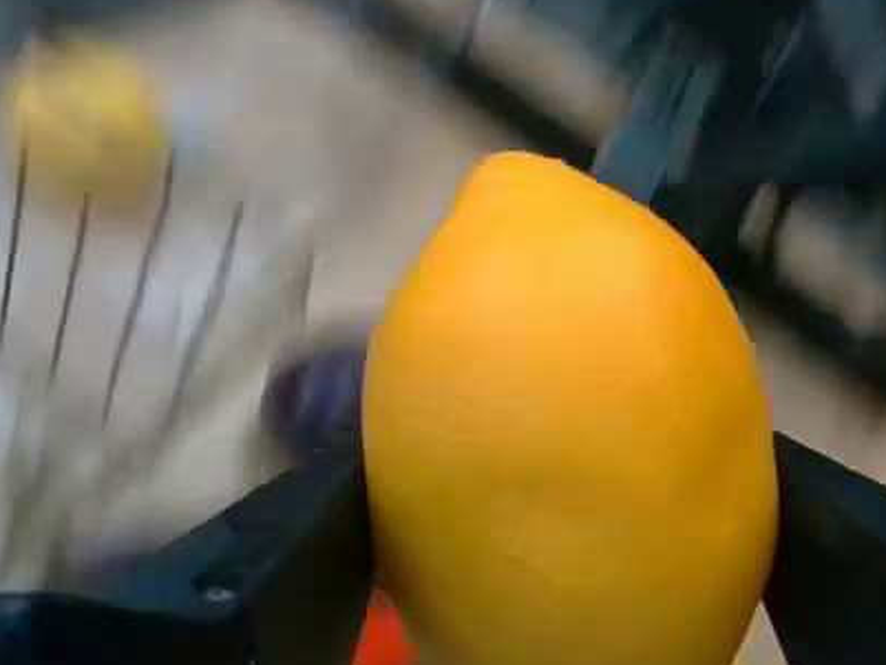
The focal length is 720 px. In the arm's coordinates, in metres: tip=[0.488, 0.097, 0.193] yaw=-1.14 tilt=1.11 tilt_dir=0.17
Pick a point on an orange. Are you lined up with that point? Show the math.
Orange: at (562, 445)
Going straight down, the gripper lands at: (562, 464)
Gap right in the picture ≈ -0.016 m
Gap up in the picture ≈ -0.015 m, after correcting for the viewing angle (in raw pixels, the point is above the landing spot)
Picture right, in the arm's axes = (cos(yaw), sin(yaw)) = (cos(-1.14), sin(-1.14)) = (0.418, -0.909)
Picture up, in the arm's axes = (-sin(yaw), cos(yaw)) = (0.909, 0.418)
Move = gap right × picture right + gap up × picture up = -0.016 × (0.418, -0.909) + (-0.015) × (0.909, 0.418) = (-0.020, 0.008) m
Goal = tip + move = (0.488, 0.097) + (-0.020, 0.008) = (0.468, 0.105) m
Distance to move = √((-0.020)² + 0.008²) = 0.022 m
Lined up (within 0.02 m)? 0.022 ≥ 0.02, so no
